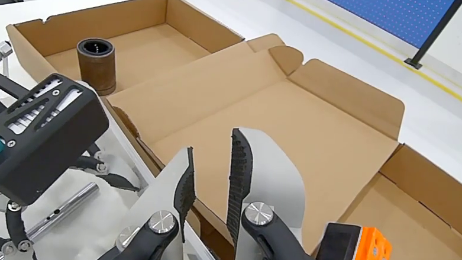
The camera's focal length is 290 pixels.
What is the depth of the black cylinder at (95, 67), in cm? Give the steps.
True size ≈ 4.9 cm
Edge pixels: (79, 68), (115, 66)
Size in the image = √((115 − 79)² + (68 − 66)²) = 36 px
Distance = focal length × true size / size in the image = 290 × 4.9 / 36 = 39.5 cm
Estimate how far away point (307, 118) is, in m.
0.42
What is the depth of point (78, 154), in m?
0.16
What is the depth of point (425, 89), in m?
2.00
